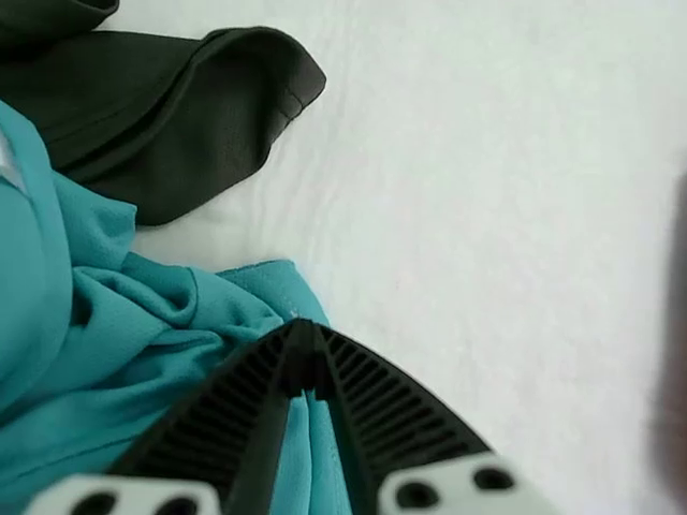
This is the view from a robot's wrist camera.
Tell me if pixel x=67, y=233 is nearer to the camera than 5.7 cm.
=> No
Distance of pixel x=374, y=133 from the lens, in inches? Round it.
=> 7 in
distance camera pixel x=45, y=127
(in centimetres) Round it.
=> 15 cm
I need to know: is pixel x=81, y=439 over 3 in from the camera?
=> Yes
